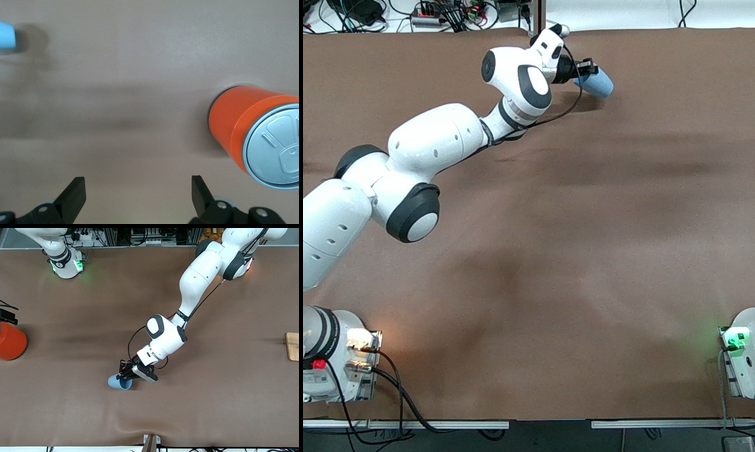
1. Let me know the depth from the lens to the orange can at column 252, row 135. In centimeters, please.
around 31.5 centimetres
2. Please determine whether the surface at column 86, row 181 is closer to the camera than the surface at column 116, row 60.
no
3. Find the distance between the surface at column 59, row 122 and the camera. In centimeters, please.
around 54.2 centimetres
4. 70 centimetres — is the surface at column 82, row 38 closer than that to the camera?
yes
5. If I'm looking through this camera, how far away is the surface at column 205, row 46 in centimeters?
around 46.7 centimetres
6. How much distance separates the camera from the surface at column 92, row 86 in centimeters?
around 51.0 centimetres
